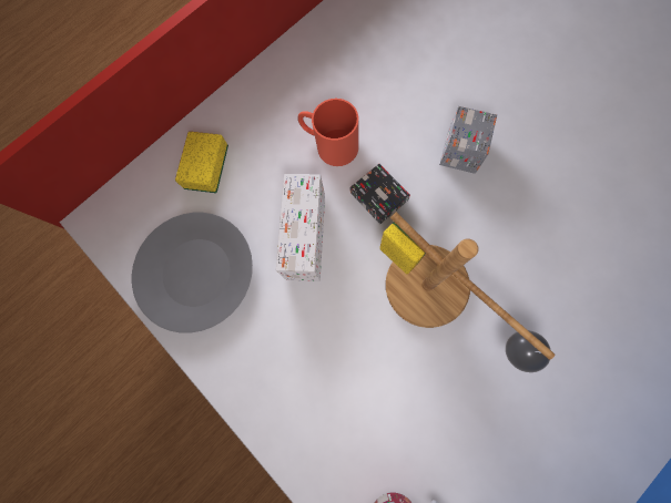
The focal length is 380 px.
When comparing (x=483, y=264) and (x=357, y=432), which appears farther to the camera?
(x=483, y=264)

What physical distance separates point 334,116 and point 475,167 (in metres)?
0.28

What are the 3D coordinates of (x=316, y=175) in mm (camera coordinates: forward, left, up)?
(637, 31, 126)

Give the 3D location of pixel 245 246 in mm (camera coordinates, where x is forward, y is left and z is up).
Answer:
(687, 160, 9)

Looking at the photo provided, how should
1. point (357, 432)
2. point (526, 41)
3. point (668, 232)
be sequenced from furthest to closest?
point (526, 41) → point (668, 232) → point (357, 432)

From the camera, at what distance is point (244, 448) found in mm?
1226

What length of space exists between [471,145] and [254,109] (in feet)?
1.41

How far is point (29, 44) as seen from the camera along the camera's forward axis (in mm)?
1666

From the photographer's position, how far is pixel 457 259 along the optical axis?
0.43 metres

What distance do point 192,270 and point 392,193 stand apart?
0.39 m

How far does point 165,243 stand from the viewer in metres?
0.71

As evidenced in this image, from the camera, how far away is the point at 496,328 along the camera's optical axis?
648 mm

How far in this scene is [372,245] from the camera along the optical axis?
69.6 cm

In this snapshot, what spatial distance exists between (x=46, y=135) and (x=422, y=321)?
0.67 metres

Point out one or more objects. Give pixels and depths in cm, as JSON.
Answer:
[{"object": "sponge", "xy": [202, 162], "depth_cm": 71.4}, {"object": "plate", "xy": [192, 273], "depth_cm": 70.0}, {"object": "box", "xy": [468, 140], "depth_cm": 65.2}]

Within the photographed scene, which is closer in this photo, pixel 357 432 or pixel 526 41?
pixel 357 432

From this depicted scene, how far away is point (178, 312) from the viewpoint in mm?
678

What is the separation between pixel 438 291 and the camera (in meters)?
0.66
